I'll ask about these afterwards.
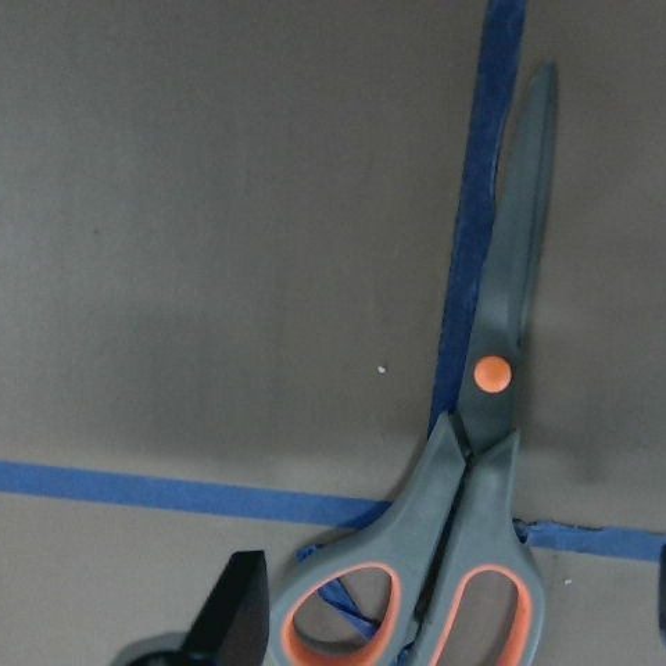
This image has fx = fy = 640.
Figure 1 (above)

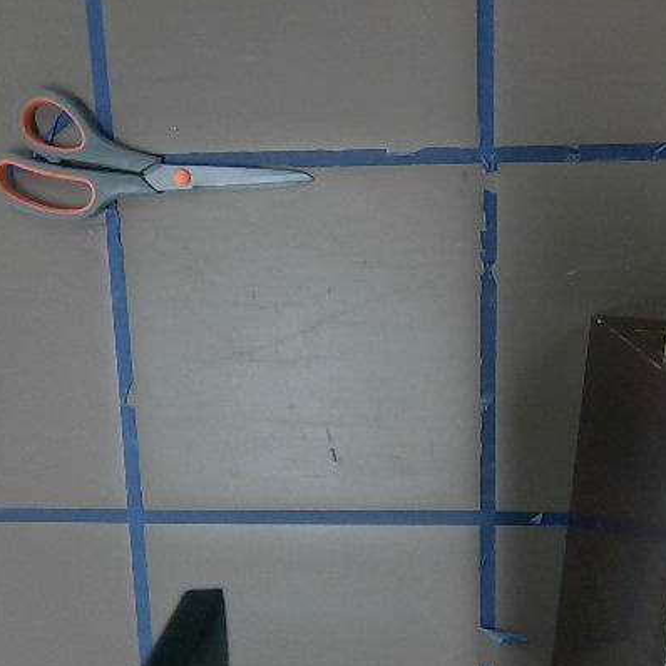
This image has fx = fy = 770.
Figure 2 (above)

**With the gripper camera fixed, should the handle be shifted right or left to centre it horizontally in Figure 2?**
Right

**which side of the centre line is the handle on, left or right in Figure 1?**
Right

